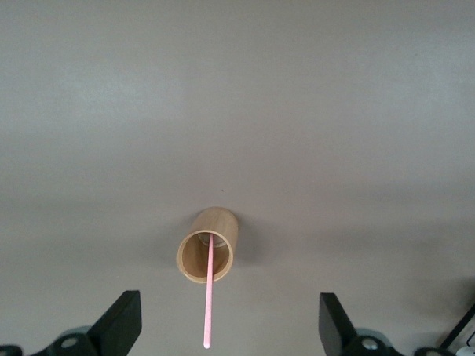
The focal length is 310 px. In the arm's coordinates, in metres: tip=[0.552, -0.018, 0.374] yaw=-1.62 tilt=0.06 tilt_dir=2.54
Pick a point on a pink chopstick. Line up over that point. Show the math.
Pink chopstick: at (210, 255)
Where the gripper would land: (251, 187)
Gap right in the picture ≈ -0.062 m
Gap up in the picture ≈ -0.090 m
Picture right, in the arm's axes = (cos(yaw), sin(yaw)) = (cos(-1.62), sin(-1.62)) = (-0.049, -0.999)
Picture up, in the arm's axes = (-sin(yaw), cos(yaw)) = (0.999, -0.049)
Move = gap right · picture right + gap up · picture up = -0.062 · (-0.049, -0.999) + (-0.090) · (0.999, -0.049) = (-0.087, 0.066) m
Target = tip + move = (0.552, -0.018) + (-0.087, 0.066) = (0.465, 0.048) m
Length of the move = √((-0.087)² + 0.066²) = 0.109 m
Lined up to begin with (within 0.02 m)? 0.109 ≥ 0.02, so no
